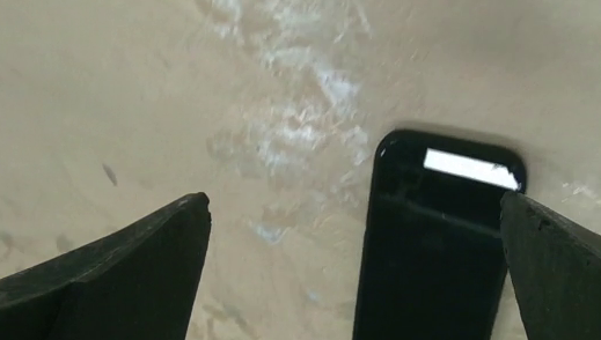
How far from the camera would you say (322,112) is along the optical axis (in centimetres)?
26.6

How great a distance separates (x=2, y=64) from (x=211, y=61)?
0.15 m

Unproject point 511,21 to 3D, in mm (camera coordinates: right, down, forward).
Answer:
(95, -67, 214)

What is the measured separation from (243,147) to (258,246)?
2.51 inches

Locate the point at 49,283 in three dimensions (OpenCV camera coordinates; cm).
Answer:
(-4.1, 1.8, 8.8)

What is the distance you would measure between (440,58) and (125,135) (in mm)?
197

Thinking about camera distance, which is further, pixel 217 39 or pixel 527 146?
pixel 217 39

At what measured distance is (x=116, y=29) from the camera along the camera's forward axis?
0.971ft

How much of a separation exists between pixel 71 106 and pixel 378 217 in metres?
0.20

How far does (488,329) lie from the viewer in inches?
10.57

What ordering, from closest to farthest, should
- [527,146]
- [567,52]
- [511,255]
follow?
1. [511,255]
2. [567,52]
3. [527,146]

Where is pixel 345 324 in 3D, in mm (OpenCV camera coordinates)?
(28, 94, 310)

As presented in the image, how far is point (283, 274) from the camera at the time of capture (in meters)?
0.31

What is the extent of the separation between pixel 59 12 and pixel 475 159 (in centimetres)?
25.2

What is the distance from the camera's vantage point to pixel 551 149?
0.23 metres

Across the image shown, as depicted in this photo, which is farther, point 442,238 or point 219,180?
point 219,180

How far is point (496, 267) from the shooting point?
25.3 cm

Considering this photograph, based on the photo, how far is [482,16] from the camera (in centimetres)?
21.8

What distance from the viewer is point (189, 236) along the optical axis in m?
0.14

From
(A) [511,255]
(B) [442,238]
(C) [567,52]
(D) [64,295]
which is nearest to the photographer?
(D) [64,295]

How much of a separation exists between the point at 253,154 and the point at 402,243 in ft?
0.32

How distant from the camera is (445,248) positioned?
10.20 inches

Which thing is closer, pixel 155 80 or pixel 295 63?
pixel 295 63
